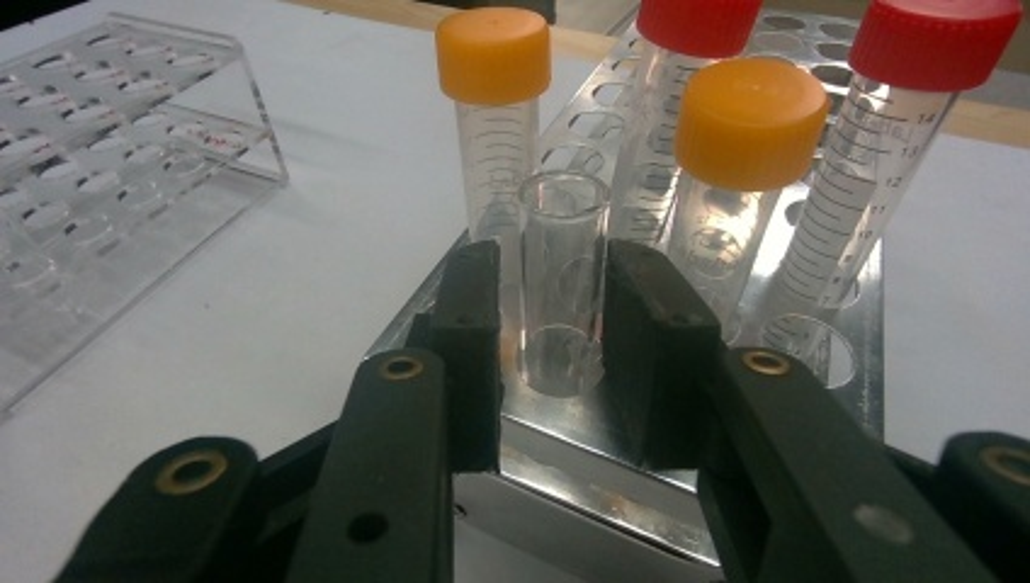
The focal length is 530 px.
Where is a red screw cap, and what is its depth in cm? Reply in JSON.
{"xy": [695, 27], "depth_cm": 9.2}
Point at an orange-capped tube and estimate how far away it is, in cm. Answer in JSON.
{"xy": [756, 103], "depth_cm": 7.5}
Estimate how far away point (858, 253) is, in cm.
11.4
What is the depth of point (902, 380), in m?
0.194
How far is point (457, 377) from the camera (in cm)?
7.4
